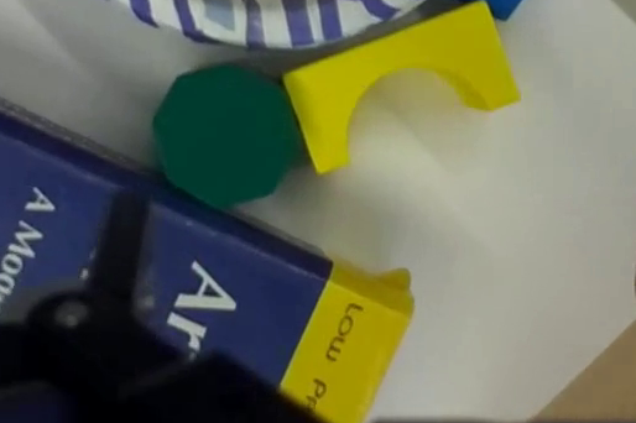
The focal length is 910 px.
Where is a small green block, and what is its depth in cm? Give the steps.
Position in the image: (224, 128)
Edges: (203, 68), (247, 201)
Apparent size = sqrt((247 - 203)**2 + (201 - 68)**2) = 140 px
Real size ~ 3.9 cm
Depth = focal length * real size / apparent size = 910 * 3.9 / 140 = 25.4 cm
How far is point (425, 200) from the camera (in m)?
0.286
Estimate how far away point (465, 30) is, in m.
0.252
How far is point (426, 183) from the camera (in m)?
0.286
